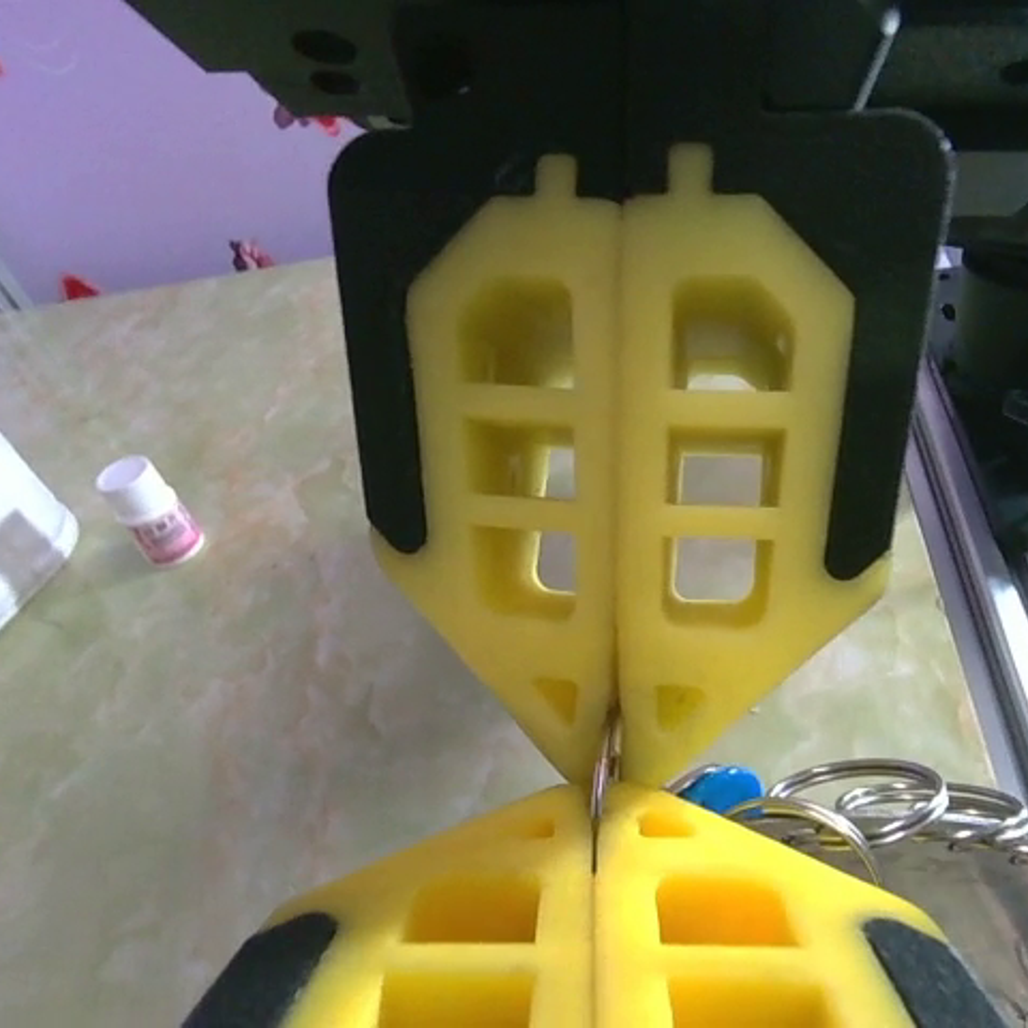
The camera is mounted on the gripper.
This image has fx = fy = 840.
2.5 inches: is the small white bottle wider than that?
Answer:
Nope.
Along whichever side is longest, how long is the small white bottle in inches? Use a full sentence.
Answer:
Judging from the image, the small white bottle is about 2.2 inches long.
